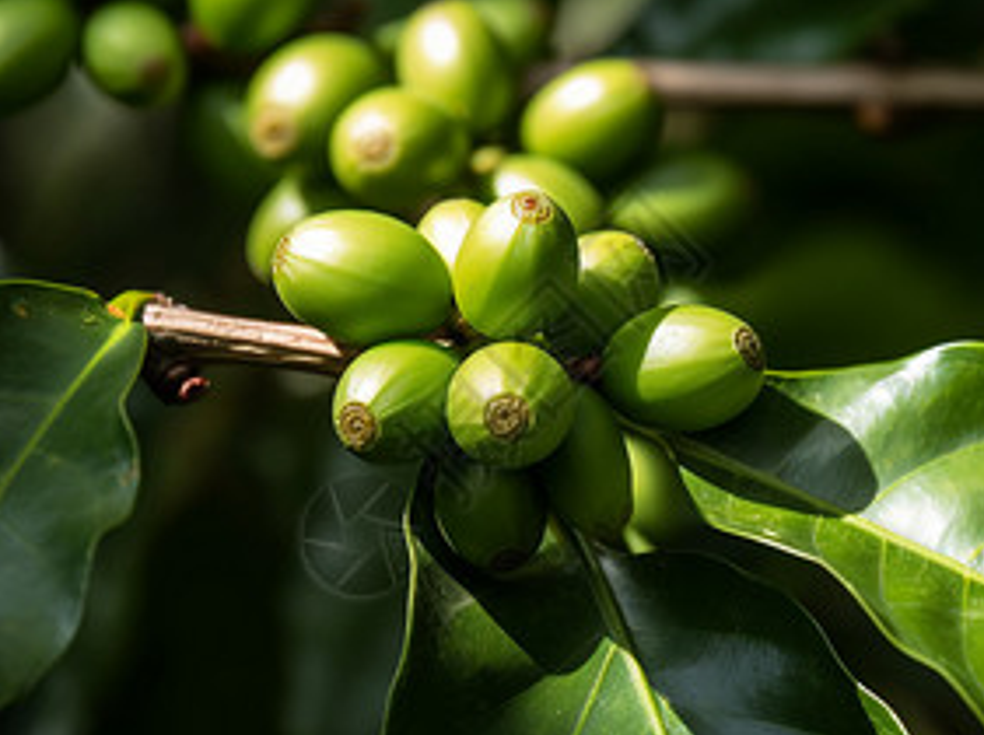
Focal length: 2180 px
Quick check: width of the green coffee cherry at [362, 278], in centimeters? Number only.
1.1
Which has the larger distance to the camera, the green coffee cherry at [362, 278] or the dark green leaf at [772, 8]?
dark green leaf
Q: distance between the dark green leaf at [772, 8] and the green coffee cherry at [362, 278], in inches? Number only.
4.0
